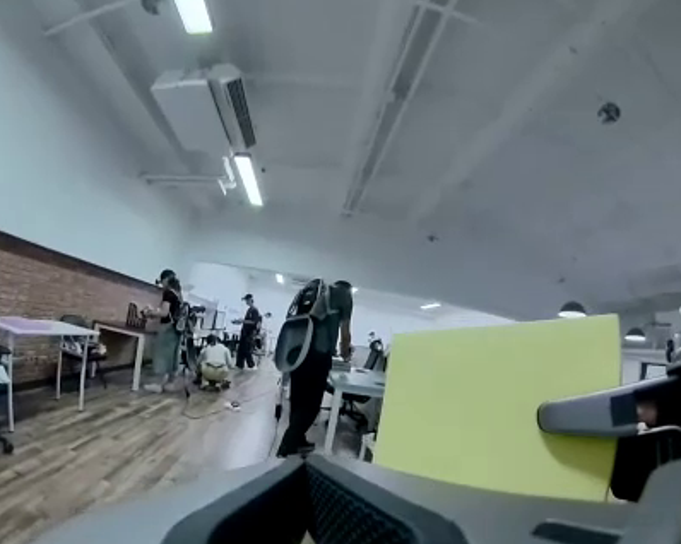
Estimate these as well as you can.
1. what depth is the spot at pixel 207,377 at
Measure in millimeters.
It's about 2968 mm away.
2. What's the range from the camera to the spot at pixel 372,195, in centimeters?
Looks like 439 cm.
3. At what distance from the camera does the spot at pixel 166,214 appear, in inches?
Its depth is about 145 in.
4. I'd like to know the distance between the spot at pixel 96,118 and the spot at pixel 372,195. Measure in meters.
~3.90 m
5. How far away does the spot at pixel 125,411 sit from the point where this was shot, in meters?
It's 1.66 m away.
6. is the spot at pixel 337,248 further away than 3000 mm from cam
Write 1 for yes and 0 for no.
1
